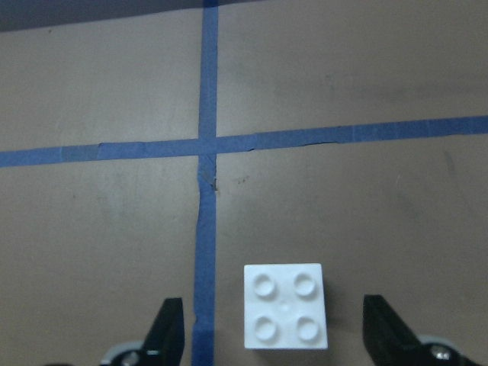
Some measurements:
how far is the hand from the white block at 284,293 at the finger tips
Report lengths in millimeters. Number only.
25
